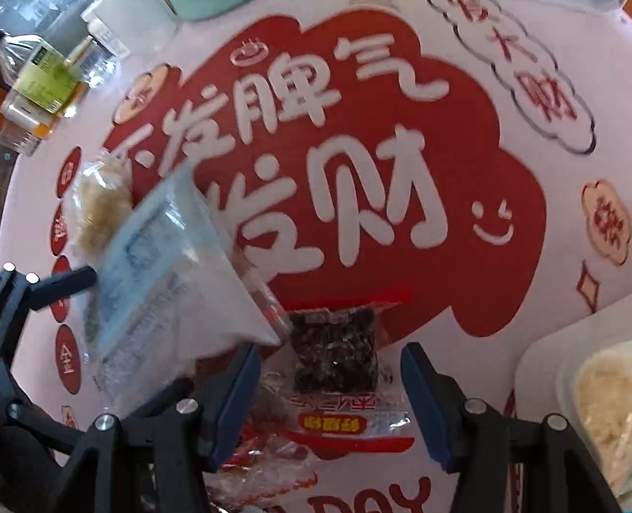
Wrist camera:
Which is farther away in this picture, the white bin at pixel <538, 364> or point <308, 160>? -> I think point <308, 160>.
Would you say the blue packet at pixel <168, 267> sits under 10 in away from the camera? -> yes
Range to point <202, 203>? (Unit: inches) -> It's about 6.0 in away.
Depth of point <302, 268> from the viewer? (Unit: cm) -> 15.5 cm from the camera.
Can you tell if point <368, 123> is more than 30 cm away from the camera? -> no
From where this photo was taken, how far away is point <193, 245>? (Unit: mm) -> 135 mm.
